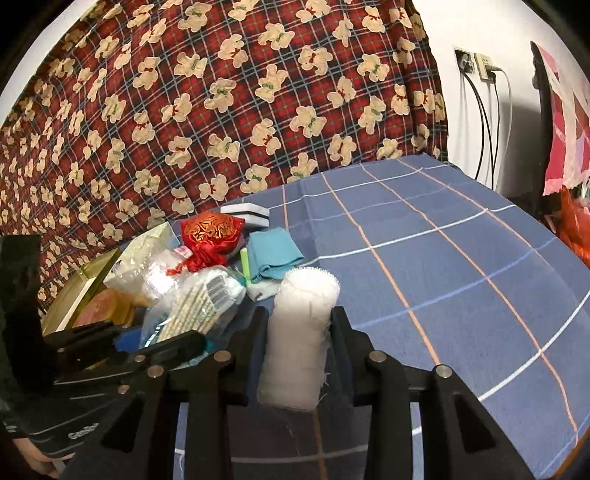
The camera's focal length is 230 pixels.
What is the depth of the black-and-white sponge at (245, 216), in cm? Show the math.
Physical span ≈ 4.1 cm
Endpoints: (244, 202), (247, 232)
Apparent span = √((247 - 244)² + (232 - 202)²) = 30 px
Depth = focal length · physical span / apparent span = 230 · 4.1 / 30 = 31.4 cm
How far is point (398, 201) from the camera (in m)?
0.30
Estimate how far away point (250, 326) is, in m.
0.10
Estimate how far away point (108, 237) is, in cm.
47.5
